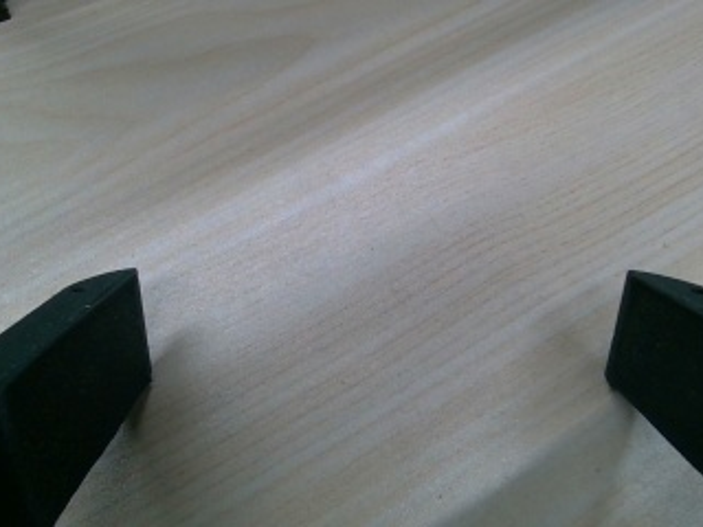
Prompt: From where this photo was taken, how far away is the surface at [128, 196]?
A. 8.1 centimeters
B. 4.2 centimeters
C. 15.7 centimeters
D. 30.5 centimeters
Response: C. 15.7 centimeters

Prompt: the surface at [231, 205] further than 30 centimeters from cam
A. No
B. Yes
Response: A. No

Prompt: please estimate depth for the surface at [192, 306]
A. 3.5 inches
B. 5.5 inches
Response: B. 5.5 inches

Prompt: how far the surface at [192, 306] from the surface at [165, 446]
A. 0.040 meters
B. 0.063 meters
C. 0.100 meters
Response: A. 0.040 meters

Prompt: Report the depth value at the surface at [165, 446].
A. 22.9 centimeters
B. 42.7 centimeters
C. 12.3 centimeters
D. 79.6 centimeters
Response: C. 12.3 centimeters

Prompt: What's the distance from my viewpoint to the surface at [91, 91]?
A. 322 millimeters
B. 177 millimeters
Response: B. 177 millimeters

